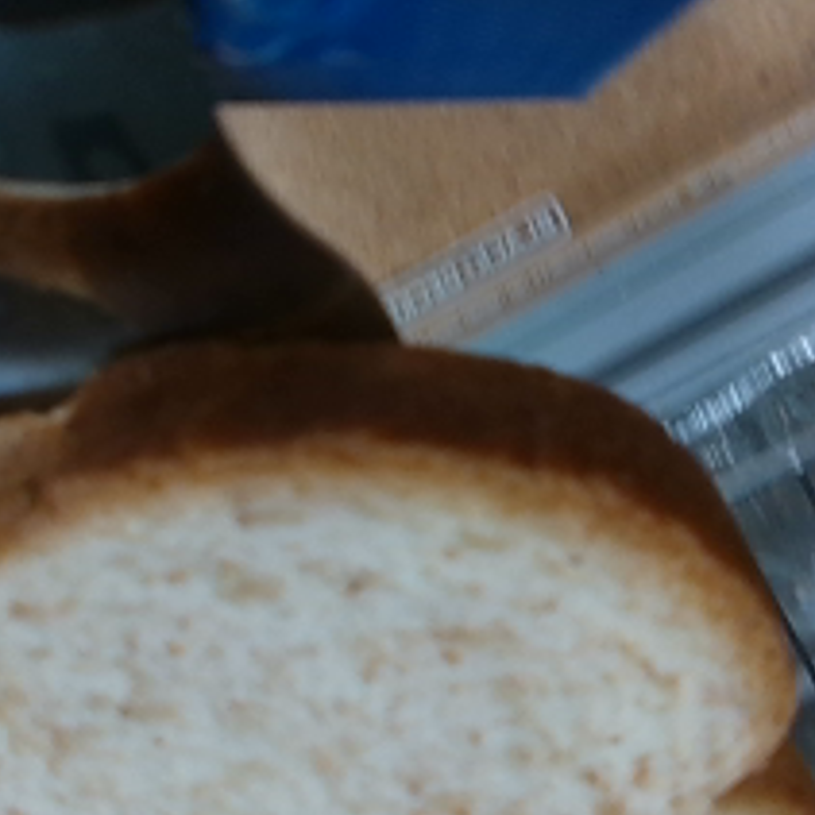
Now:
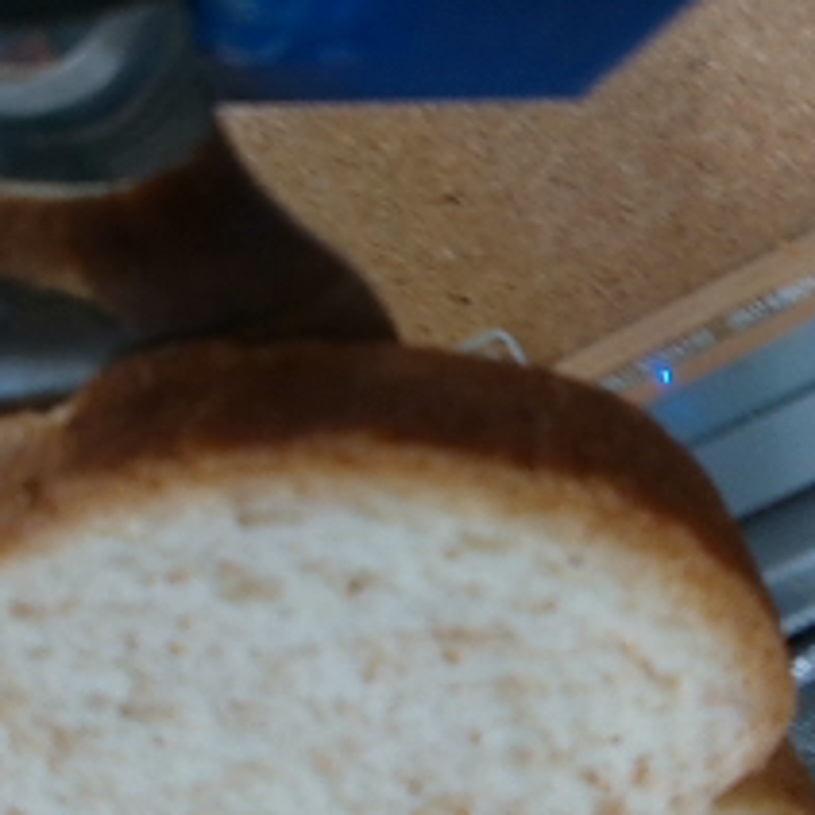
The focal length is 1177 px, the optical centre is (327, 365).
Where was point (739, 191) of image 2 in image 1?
[703, 110]
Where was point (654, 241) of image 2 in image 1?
[646, 145]
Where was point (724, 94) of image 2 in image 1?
[692, 45]
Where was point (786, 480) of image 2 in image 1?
[723, 289]
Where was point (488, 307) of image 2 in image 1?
[533, 193]
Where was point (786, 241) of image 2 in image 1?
[734, 143]
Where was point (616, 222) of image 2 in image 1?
[620, 133]
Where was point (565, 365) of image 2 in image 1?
[586, 232]
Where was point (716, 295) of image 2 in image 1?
[687, 181]
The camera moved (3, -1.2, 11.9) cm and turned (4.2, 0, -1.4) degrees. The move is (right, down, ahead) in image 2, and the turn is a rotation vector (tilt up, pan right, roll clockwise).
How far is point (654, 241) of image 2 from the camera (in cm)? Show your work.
Match in image 1: (646, 145)
Lens distortion: small
Without the rotation = (646, 145) rotated by (-4.2, 0, 1.4) degrees = (647, 241)
Shift in x = 647 - 654 = -7 px, too small to triangulate
Depth by eye: about 23.9 cm
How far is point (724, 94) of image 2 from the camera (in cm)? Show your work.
Match in image 1: (692, 45)
Lens distortion: small
Without the rotation = (692, 45) rotated by (-4.2, 0, 1.4) degrees = (692, 145)
Shift in y = 145 - 94 = 51 px
Pixels from centre = 145 - 365 = -220 px
Depth = (focal length * move down - pixels from centre * move ahead) / shift = (1177 * (-1.2) - (-220) * 11.9) / 51 = (-1412.4 - (-2618)) / 51 = 1205.6 / 51 = 23.6 cm
